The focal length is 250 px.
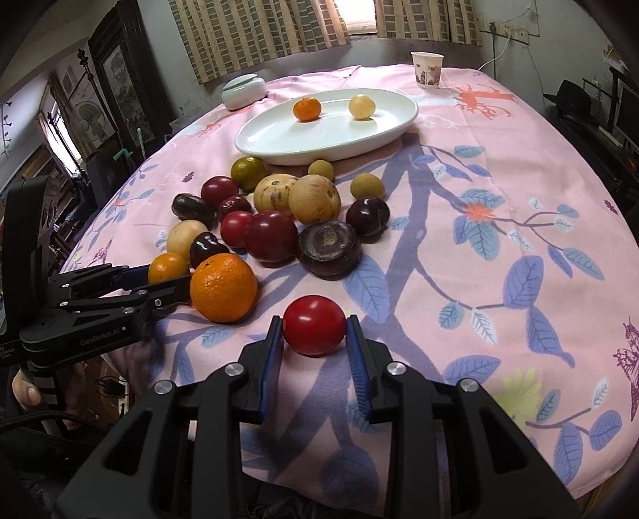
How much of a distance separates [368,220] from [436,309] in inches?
2.96

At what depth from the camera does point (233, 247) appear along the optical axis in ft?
0.645

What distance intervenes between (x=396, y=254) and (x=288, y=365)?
4.06 inches

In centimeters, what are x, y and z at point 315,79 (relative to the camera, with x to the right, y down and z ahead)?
(-0.2, -55.0, 59.6)

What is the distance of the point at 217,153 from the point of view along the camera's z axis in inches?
14.85

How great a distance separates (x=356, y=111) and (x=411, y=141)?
10.2 cm

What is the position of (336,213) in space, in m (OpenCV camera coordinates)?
(0.015, -0.036, 0.183)

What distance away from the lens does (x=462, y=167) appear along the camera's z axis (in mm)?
202

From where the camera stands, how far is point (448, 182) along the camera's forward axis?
19.5 cm

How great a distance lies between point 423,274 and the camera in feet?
0.488

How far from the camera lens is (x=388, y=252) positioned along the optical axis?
6.58 inches

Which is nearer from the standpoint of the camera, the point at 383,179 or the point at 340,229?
the point at 340,229

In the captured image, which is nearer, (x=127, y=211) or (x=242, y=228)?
(x=242, y=228)

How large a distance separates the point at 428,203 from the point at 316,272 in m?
0.111

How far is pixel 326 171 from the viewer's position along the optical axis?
225 mm

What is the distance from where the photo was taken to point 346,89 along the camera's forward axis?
0.359 meters

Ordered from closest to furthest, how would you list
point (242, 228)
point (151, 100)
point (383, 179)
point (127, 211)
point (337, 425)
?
point (337, 425) → point (242, 228) → point (383, 179) → point (127, 211) → point (151, 100)

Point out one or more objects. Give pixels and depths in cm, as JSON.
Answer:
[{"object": "yellow-orange fruit", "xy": [168, 266], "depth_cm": 16.8}, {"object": "red tomato", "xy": [314, 330], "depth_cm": 10.4}]
